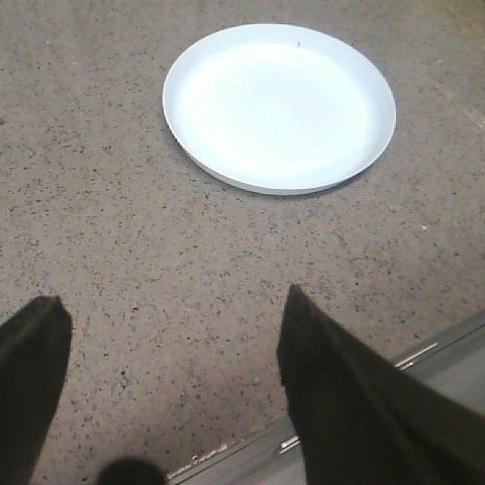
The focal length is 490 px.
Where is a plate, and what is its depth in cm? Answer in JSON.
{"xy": [279, 108], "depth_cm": 41.3}
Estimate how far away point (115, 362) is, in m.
0.30
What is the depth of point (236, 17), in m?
0.48
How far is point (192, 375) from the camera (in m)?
0.30
